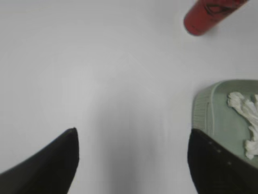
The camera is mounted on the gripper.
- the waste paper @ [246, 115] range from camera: 16.9 inches
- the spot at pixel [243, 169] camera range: 3.0 inches
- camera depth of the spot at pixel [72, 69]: 16.2 inches
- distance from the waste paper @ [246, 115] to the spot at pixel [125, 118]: 10.2 inches
